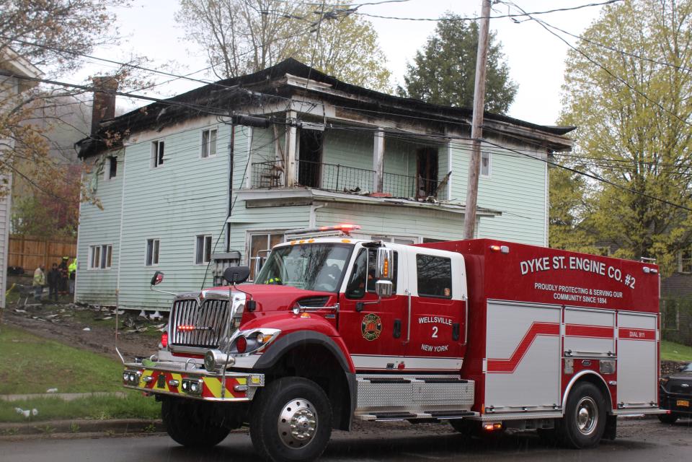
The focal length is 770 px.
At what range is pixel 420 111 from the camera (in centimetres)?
2539

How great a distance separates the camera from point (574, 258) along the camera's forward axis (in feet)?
38.9

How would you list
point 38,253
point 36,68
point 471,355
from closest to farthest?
1. point 471,355
2. point 36,68
3. point 38,253

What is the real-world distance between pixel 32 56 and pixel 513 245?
43.1 ft

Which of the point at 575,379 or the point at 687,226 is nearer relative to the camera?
the point at 575,379

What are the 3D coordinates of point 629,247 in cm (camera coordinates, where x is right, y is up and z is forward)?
(1254, -72, 3419)

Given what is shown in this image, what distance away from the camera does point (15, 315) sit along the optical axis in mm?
25609

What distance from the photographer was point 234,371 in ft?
27.4

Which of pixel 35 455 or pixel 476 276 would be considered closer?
pixel 35 455

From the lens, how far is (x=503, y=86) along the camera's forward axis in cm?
5453

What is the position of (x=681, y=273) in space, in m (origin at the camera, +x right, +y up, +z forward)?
(17.73, -2.23, 40.84)

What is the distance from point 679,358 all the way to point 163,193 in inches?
759

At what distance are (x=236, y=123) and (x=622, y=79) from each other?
19.3 metres

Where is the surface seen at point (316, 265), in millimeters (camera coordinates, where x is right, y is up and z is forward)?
(-377, -431, 9742)

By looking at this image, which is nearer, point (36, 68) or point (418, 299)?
point (418, 299)

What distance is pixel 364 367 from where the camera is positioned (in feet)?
31.0

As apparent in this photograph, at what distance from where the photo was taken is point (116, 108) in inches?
1357

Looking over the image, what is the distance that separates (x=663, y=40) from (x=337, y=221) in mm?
18345

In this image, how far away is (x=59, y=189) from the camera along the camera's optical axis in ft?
61.9

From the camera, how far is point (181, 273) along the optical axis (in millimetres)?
25859

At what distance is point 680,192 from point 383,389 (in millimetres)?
26702

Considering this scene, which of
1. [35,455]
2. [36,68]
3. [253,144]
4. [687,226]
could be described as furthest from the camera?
[687,226]

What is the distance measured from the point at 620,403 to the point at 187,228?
1690cm
